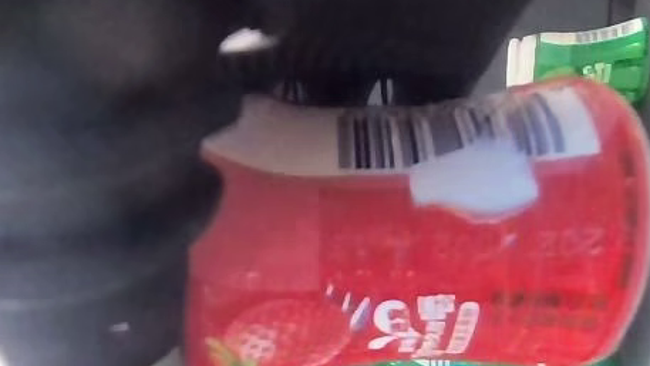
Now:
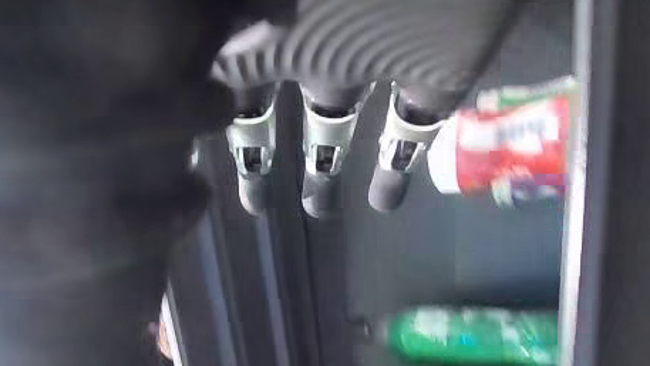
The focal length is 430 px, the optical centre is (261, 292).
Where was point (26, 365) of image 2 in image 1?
moved
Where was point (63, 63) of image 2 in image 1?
on the gripper
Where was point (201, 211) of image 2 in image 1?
on the gripper
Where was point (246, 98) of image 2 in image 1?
on the gripper
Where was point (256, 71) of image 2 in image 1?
on the gripper
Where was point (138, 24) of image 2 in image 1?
on the gripper
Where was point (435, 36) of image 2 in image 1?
moved
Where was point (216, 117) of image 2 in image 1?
on the gripper
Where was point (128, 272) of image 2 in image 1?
on the gripper
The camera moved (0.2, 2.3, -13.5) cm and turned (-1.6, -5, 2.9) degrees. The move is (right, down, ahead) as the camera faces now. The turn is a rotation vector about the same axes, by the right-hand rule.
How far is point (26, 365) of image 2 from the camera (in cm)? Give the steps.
Same point in image 1: it moved, so can't triangulate
Depth ≈ 6.5 cm
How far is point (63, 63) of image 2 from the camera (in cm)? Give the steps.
Same point in image 1: it moves with the camera, so can't triangulate
Depth ≈ 4.5 cm
